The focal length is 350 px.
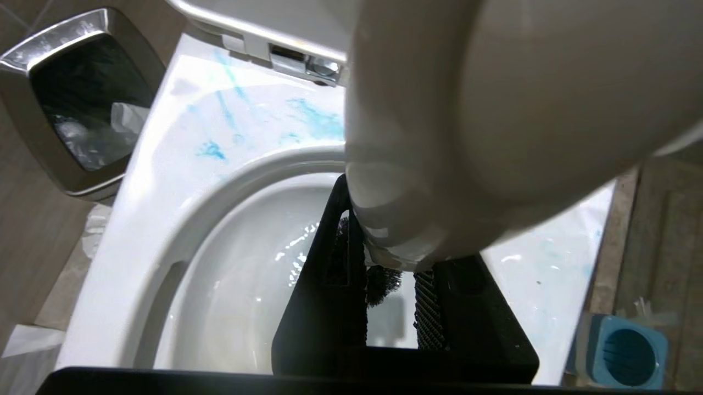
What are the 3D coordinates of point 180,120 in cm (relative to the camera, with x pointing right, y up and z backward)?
(-14.0, 6.3, -29.3)

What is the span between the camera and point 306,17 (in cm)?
24.3

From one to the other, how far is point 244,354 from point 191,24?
0.330m

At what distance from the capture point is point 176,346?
32.2 cm

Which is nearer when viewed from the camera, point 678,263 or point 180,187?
point 180,187

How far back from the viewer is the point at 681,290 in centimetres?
67.6

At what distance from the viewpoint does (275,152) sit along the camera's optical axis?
0.293m

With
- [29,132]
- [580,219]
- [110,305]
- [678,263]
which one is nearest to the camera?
[110,305]

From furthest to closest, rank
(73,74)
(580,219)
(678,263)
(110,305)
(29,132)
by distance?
1. (678,263)
2. (73,74)
3. (29,132)
4. (580,219)
5. (110,305)

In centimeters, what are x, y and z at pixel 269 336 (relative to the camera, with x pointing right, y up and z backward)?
(-9.2, -15.7, -39.9)

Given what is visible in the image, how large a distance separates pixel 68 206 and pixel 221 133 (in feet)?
1.702

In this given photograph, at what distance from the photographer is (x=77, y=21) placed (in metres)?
0.440

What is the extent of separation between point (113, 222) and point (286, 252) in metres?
0.185

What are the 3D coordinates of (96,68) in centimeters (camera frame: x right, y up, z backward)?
(-34.8, 17.5, -48.5)

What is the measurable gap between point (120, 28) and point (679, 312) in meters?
1.029

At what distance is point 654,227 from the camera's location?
70.1cm

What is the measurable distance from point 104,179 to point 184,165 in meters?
0.188

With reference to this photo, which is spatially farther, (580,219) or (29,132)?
(29,132)

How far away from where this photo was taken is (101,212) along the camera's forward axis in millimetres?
657

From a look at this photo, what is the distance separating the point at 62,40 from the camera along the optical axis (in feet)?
1.439

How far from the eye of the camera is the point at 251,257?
384mm

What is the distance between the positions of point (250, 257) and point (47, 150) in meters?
0.268
